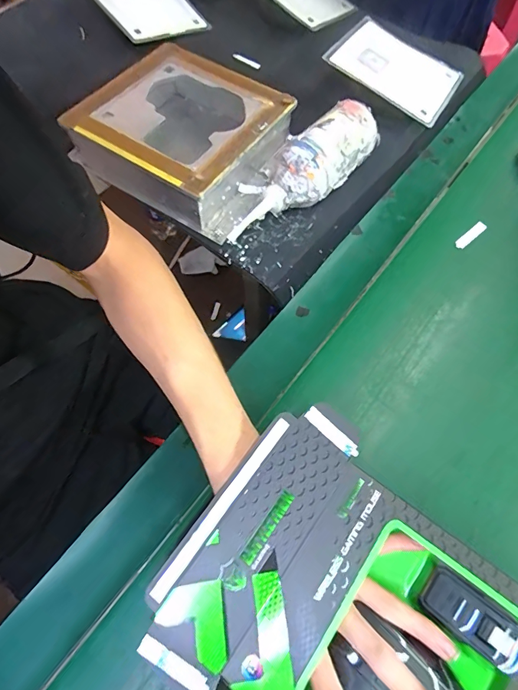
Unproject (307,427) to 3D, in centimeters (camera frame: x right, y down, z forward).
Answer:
(3.7, 6.3, 29.3)

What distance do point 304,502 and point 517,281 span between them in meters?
0.34

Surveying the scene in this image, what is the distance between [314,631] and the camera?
0.802 ft

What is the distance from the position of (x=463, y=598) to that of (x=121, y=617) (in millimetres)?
251

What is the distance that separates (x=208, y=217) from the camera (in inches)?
18.10

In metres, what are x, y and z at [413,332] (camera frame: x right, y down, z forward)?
(0.158, -0.013, 0.391)

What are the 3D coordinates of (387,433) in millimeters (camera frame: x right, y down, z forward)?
(118, 81, 352)

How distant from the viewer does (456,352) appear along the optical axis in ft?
1.27

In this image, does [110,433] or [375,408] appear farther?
[110,433]

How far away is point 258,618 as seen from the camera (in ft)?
0.81

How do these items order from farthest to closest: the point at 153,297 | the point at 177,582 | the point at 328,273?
the point at 328,273 → the point at 153,297 → the point at 177,582

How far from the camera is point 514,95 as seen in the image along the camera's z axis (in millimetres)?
558

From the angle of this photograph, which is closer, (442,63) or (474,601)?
(474,601)

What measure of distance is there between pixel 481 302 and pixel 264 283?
233 millimetres

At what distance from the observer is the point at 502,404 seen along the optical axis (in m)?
0.37

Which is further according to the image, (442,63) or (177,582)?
(442,63)

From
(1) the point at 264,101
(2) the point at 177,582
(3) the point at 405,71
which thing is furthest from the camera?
(3) the point at 405,71

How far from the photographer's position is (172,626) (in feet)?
0.80

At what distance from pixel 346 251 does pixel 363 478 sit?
0.25m

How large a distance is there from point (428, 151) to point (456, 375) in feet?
0.98

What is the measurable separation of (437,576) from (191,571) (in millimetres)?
181

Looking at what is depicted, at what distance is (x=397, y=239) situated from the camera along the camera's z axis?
442 millimetres

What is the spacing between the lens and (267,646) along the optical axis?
241 millimetres
